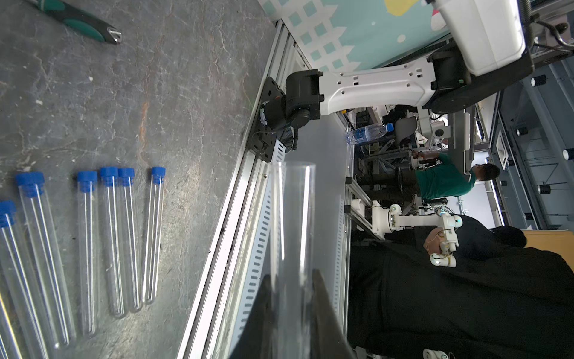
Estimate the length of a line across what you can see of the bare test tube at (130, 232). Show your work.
Actual size ≈ 16.2 cm
Edge pixels: (127, 168), (134, 312)
Apparent size = √((134 − 127)² + (312 − 168)²) = 144 px
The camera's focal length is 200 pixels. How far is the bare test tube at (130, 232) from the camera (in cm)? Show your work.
Distance from the camera = focal length × actual size / apparent size = 200 × 16.2 / 144 = 22.5 cm
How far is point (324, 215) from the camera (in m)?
0.639
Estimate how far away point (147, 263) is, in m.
0.255
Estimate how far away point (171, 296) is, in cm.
27.3
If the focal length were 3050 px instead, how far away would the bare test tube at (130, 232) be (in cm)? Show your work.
Distance from the camera = focal length × actual size / apparent size = 3050 × 16.2 / 144 = 343.1 cm
